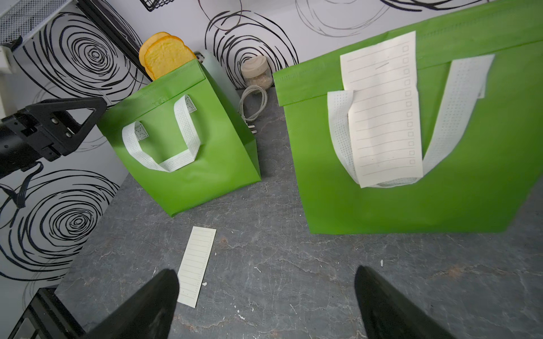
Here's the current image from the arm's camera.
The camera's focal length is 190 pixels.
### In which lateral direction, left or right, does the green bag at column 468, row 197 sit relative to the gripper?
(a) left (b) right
b

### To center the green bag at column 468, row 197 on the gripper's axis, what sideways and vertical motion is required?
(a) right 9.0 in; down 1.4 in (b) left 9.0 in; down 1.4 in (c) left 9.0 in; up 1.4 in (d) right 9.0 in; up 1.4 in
a

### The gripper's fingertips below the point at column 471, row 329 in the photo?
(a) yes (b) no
b

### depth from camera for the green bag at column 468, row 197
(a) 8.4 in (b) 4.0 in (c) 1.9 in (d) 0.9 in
a

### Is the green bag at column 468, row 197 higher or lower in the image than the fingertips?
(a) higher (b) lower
a

